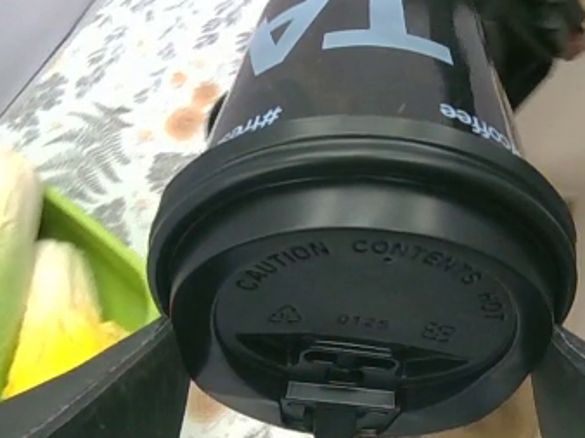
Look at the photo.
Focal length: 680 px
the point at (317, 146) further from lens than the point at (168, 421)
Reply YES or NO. NO
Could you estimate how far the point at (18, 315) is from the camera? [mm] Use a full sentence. From the lens, the point at (18, 315) is about 548 millimetres away.
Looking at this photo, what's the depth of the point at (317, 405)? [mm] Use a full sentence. From the look of it, the point at (317, 405) is 151 millimetres from the camera.
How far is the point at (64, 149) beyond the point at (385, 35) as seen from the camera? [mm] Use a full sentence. The difference in camera distance, the point at (64, 149) minus the point at (385, 35), is 599 millimetres.
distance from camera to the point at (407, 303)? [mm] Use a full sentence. The distance between the camera and the point at (407, 303) comes out to 124 millimetres.
